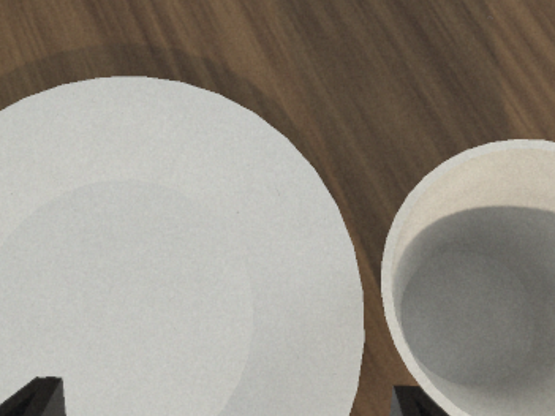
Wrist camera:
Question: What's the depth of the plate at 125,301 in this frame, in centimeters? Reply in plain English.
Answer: Along the camera's viewing axis, the plate at 125,301 is 31.6 centimeters out.

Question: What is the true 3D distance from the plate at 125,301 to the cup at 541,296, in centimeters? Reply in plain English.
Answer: The direct distance between the plate at 125,301 and the cup at 541,296 works out to 18.3 centimeters.

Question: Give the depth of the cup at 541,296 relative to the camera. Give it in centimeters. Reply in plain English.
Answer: Relative to the camera, the cup at 541,296 sits at a depth of 29.3 centimeters.

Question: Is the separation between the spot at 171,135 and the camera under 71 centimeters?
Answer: yep

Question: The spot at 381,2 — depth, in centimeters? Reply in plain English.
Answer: From the lens, the spot at 381,2 is about 34.8 centimeters away.

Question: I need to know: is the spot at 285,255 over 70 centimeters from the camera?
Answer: nope

